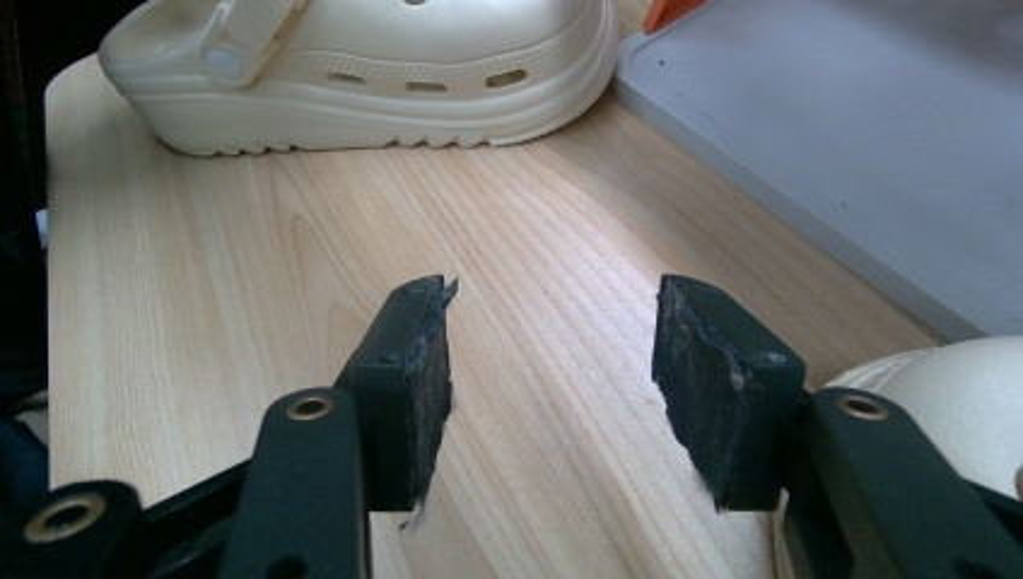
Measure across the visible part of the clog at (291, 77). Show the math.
Physical size ~ 24.0 cm
Endpoints: (109, 77), (609, 77)
Apparent size = 609 - 109 = 500 px
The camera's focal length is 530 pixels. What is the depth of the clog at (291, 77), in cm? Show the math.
Distance from the camera = focal length * physical size / apparent size = 530 * 24.0 / 500 = 25.4 cm
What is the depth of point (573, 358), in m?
0.185
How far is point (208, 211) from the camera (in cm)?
26.4
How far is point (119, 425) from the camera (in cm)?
20.8
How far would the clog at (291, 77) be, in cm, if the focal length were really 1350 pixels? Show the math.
Distance from the camera = focal length * physical size / apparent size = 1350 * 24.0 / 500 = 64.8 cm
